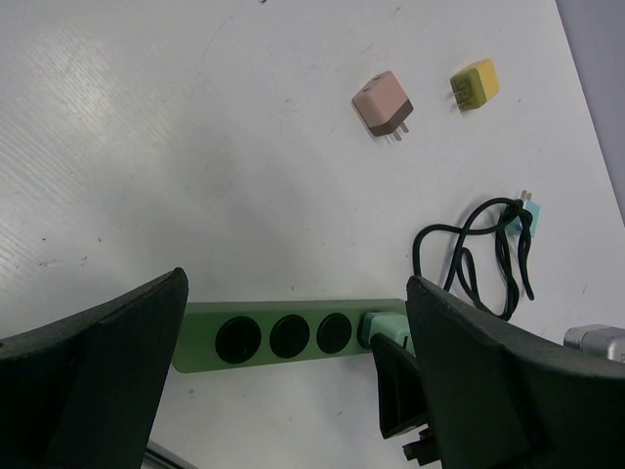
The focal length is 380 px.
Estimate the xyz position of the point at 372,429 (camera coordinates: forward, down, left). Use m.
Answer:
(0.418, 0.212, -0.068)

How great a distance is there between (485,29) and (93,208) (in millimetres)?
458

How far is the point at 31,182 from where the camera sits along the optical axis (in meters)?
0.24

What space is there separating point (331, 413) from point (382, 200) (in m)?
0.22

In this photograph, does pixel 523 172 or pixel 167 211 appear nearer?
pixel 167 211

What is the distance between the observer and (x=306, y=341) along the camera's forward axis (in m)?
0.32

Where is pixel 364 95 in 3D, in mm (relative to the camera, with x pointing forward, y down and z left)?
(344, -128, -48)

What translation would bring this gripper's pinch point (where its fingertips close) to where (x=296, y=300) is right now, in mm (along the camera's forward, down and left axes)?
(201, 40, 8)

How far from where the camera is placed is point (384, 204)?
0.39 metres

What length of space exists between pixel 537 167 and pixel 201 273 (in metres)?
0.48

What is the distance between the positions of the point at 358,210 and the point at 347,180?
0.03 m

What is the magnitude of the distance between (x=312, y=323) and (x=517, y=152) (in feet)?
1.22

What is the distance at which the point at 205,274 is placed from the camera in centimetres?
30.3

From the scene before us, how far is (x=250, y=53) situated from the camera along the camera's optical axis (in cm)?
30.3

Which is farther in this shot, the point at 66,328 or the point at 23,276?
the point at 23,276

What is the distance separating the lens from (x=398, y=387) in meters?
0.28

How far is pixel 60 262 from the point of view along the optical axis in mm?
252

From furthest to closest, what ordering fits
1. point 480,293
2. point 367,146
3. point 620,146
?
point 620,146, point 480,293, point 367,146

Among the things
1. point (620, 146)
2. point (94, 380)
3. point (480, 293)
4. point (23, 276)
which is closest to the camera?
point (94, 380)

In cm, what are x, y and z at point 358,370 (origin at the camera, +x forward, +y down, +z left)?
(39.8, 14.0, -5.0)

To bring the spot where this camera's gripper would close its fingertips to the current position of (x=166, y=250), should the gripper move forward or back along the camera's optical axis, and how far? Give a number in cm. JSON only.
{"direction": "forward", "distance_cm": 13.7}

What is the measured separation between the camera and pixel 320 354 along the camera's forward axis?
0.34 m

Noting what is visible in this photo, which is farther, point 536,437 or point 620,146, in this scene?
point 620,146

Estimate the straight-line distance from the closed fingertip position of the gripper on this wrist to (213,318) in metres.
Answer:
0.15

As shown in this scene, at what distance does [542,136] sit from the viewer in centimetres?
52.9

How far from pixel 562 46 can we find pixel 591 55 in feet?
0.15

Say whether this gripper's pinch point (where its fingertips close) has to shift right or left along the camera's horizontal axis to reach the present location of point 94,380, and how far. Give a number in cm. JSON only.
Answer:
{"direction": "left", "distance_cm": 4.4}
